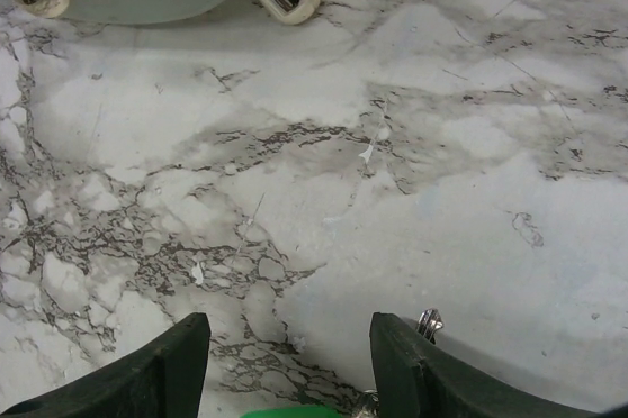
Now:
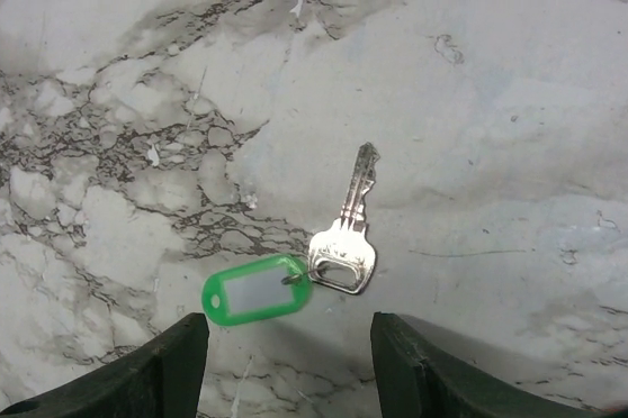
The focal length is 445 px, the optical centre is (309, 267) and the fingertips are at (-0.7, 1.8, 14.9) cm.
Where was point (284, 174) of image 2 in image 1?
[338, 325]
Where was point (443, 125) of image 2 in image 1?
[517, 307]
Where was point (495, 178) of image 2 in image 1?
[570, 376]
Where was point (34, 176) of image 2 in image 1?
[68, 267]
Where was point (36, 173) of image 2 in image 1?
[71, 264]
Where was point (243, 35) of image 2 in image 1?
[306, 169]
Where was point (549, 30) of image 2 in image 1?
out of view
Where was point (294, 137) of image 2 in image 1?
[351, 287]
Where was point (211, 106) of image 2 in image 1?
[264, 235]
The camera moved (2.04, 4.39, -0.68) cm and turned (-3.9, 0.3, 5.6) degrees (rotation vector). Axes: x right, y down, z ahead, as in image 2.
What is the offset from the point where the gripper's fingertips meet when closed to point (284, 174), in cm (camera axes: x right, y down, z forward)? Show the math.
In image 1: (338, 325)
Lens distortion: small
With the camera's turn undone = (338, 325) rotated by (3.9, -0.3, -5.6) degrees = (339, 291)
Disparity in y = 291 − 174 = 117 px
Pixels from centre = 291 − 267 = 24 px
Depth = (focal length × move down − pixels from centre × move ahead) ÷ disparity = (445 × 4.39 − 24 × (-0.68)) ÷ 117 = (1953.55 − (-16.32)) ÷ 117 = 1969.87 ÷ 117 = 16.8 cm
Right of the camera = (x − centre x) × depth ÷ focal length = (284 − 309) × 16.8 ÷ 445 = -0.9 cm
Down from the camera = (y − centre y) × depth ÷ focal length = (174 − 267) × 16.8 ÷ 445 = -3.5 cm
From the fingertips = (right, down, depth) − fingertips = (-0.9, -3.5, 16.8) − (-0.7, 1.8, 14.9) = (-0.2, -5.3, 1.9) cm
Between the fingers? no
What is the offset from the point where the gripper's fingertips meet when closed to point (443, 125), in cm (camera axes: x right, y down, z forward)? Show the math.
In image 1: (517, 307)
Lens distortion: small
With the camera's turn undone = (517, 307) rotated by (3.9, -0.3, -5.6) degrees = (515, 256)
Disparity in y = 256 − 125 = 131 px
Pixels from centre = 256 − 267 = -11 px
Depth = (focal length × move down − pixels from centre × move ahead) ÷ disparity = (445 × 4.39 − (-11) × (-0.68)) ÷ 131 = (1953.55 − 7.48) ÷ 131 = 1946.07 ÷ 131 = 14.9 cm
Right of the camera = (x − centre x) × depth ÷ focal length = (443 − 309) × 14.9 ÷ 445 = 4.5 cm
Down from the camera = (y − centre y) × depth ÷ focal length = (125 − 267) × 14.9 ÷ 445 = -4.8 cm
From the fingertips = (right, down, depth) − fingertips = (4.5, -4.8, 14.9) − (-0.7, 1.8, 14.9) = (5.2, -6.6, 0.0) cm
Between the fingers? no
